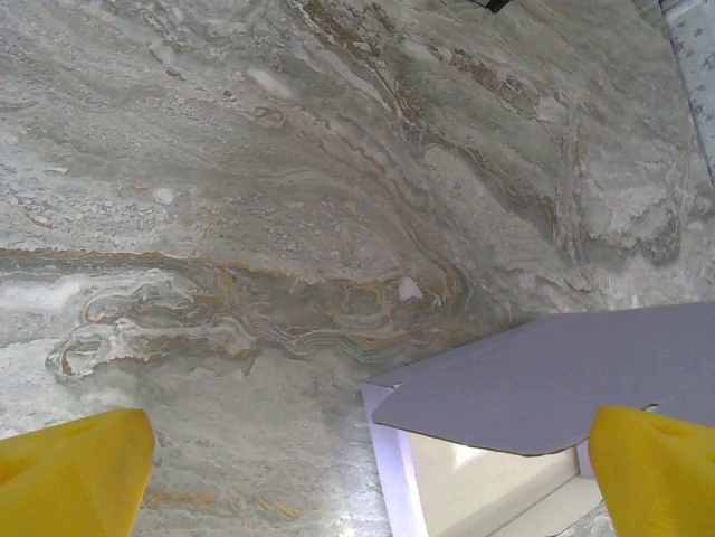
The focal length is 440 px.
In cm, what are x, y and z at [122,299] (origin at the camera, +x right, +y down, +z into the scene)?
(-13.1, 1.6, 23.7)

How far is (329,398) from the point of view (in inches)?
11.16

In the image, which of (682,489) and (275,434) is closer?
(682,489)

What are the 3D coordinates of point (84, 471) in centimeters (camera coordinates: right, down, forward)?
(-4.7, 3.4, 7.3)

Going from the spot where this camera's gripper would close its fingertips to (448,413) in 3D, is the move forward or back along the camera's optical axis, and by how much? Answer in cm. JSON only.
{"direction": "forward", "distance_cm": 10.7}

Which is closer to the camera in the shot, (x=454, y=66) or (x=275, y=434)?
(x=275, y=434)

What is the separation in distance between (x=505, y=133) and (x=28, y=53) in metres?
0.375

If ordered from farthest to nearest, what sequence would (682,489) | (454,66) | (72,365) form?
(454,66), (72,365), (682,489)

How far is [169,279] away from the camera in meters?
0.251

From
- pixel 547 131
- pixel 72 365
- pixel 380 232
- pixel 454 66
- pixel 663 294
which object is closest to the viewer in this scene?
pixel 72 365

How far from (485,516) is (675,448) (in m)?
0.298

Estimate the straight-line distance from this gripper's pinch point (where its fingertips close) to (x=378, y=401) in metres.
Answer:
0.191

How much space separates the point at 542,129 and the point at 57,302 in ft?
1.478

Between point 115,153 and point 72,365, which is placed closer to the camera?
point 72,365

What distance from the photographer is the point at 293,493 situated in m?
0.260

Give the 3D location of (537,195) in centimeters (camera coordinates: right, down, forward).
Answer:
(17.3, -7.3, 43.2)

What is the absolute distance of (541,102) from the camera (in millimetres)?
470

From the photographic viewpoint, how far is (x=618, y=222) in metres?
0.496

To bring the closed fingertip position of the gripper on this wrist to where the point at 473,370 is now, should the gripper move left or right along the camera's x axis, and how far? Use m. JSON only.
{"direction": "right", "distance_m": 0.065}

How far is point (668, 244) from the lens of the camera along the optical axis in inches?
21.34

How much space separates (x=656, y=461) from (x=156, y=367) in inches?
9.15

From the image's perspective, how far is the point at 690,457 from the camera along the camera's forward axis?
0.219ft

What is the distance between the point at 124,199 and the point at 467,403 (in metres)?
0.216

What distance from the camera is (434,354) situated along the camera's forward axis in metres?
0.332

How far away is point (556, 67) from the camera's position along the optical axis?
0.499 metres

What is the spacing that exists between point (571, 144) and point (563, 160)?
0.029 m

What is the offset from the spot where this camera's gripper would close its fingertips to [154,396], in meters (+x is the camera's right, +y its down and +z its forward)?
(-0.114, 0.034, 0.142)
